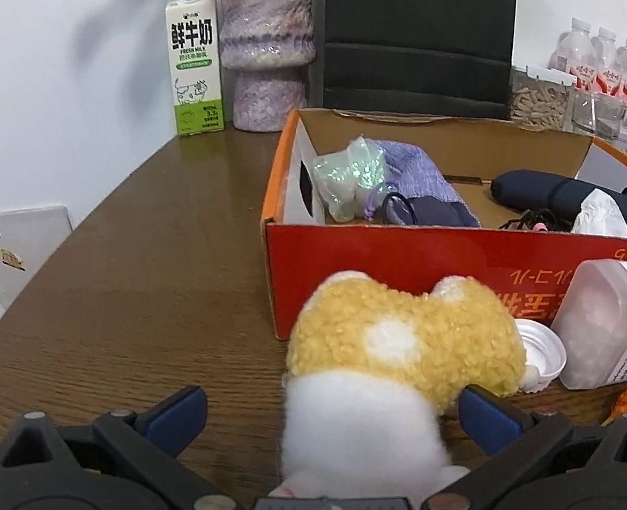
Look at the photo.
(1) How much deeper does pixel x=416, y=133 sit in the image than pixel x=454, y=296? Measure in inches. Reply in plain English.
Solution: Pixel x=416, y=133 sits deeper in the scene than pixel x=454, y=296, by 8.4 inches.
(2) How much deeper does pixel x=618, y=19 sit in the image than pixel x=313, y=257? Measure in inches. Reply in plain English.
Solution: Pixel x=618, y=19 sits deeper in the scene than pixel x=313, y=257, by 11.4 inches.
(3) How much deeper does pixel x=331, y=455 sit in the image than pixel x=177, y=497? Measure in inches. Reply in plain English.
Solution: Pixel x=331, y=455 sits deeper in the scene than pixel x=177, y=497, by 1.9 inches.
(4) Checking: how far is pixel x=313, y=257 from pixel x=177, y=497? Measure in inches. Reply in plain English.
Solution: The distance of pixel x=313, y=257 from pixel x=177, y=497 is about 5.1 inches.
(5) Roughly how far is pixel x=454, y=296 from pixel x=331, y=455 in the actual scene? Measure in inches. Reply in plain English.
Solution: The distance separating pixel x=454, y=296 and pixel x=331, y=455 is roughly 3.3 inches.
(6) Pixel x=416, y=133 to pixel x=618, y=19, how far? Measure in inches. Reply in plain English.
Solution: From pixel x=416, y=133 to pixel x=618, y=19 it is 21.7 inches.
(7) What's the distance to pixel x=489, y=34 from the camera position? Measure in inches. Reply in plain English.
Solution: Pixel x=489, y=34 is at a depth of 17.5 inches.
